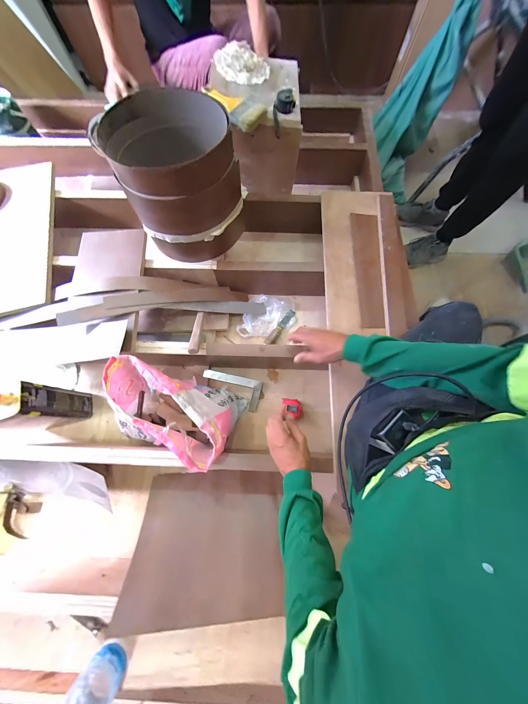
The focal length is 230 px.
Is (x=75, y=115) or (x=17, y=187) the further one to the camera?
(x=75, y=115)

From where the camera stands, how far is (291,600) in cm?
30.9

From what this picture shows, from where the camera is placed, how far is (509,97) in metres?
0.777

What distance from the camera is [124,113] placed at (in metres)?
0.551

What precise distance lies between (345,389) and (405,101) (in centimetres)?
142.4

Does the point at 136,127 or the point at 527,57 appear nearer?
the point at 136,127

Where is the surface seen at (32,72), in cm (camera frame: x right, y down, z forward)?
(-111.7, -134.6, 111.0)

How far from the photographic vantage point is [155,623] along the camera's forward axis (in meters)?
0.452

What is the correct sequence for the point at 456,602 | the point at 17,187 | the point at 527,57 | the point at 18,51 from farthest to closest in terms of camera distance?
the point at 18,51
the point at 17,187
the point at 527,57
the point at 456,602

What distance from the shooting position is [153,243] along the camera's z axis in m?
0.780

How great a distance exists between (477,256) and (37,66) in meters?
2.386

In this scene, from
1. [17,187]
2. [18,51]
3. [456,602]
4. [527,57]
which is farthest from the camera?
[18,51]

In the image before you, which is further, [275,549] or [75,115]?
[75,115]

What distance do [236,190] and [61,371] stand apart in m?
0.810

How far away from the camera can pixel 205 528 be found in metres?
0.603

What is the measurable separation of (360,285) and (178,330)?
0.631 m

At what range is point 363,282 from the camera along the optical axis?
0.708m

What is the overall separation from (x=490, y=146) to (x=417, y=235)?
353 millimetres

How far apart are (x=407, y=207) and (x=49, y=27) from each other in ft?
7.035

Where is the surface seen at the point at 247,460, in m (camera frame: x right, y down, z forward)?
(-0.040, 0.269, 0.568)

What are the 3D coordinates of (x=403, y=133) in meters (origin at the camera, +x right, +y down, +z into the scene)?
(0.637, -0.999, 1.053)

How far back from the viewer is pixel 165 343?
676 millimetres

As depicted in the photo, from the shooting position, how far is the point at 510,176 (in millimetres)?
775
